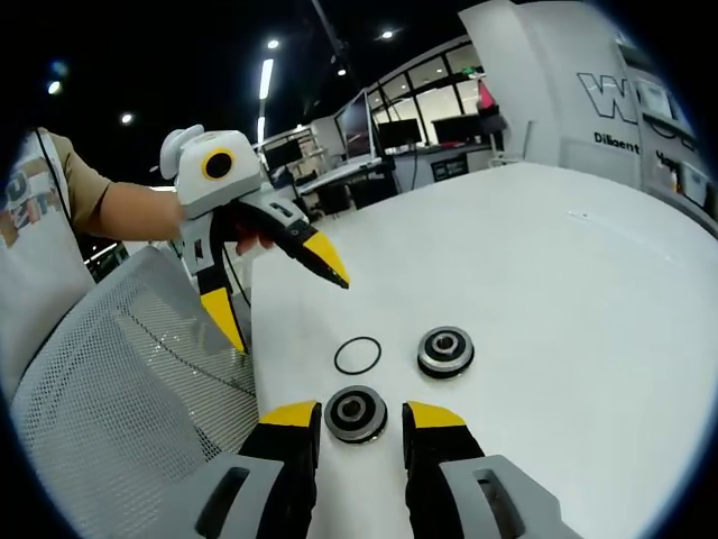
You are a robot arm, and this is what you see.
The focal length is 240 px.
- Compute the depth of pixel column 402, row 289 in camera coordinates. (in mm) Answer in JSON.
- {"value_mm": 270}
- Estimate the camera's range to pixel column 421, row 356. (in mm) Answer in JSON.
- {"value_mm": 164}
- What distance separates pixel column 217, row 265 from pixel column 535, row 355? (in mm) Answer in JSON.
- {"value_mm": 253}
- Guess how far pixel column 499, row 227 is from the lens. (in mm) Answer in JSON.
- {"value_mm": 331}
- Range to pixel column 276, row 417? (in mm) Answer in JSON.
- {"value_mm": 84}
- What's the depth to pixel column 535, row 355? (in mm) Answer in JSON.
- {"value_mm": 145}
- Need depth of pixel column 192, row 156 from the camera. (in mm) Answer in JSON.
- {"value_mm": 126}
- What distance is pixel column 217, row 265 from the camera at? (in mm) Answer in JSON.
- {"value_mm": 150}
